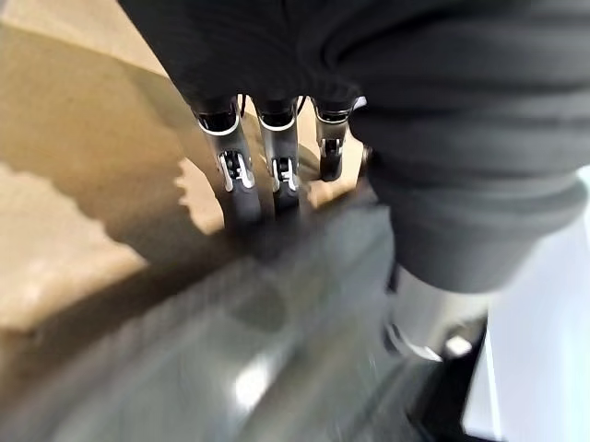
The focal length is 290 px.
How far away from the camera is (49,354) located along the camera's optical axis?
0.380 feet

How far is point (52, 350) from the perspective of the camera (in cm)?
11.7

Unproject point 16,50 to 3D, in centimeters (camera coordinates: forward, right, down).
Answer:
(11.5, -11.6, -7.6)

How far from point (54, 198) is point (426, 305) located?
0.146 meters

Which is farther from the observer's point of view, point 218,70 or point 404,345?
point 404,345

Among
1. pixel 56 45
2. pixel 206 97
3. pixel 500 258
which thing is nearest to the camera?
pixel 500 258

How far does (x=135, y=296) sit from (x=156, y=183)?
5.7cm

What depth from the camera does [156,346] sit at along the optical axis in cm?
12.0

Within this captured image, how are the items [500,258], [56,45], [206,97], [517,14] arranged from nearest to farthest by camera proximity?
1. [517,14]
2. [500,258]
3. [206,97]
4. [56,45]

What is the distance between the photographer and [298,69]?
0.068 metres

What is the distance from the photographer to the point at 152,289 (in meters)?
0.136

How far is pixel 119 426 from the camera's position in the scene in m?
0.105

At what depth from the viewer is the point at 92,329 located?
0.403 feet

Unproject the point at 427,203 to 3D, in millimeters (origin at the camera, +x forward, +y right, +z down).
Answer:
(61, 27, -7)

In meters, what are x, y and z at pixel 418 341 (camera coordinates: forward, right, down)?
(0.092, 0.037, 0.033)

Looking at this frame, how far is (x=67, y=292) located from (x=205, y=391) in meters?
0.076

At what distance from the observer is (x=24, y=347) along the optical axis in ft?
0.382

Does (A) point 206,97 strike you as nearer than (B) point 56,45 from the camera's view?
Yes

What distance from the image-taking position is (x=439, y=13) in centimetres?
4.0

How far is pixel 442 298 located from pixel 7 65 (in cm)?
17.9

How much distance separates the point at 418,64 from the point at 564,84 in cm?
2.0

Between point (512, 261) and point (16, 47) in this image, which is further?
point (16, 47)

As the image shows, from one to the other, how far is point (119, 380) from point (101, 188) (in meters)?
0.085
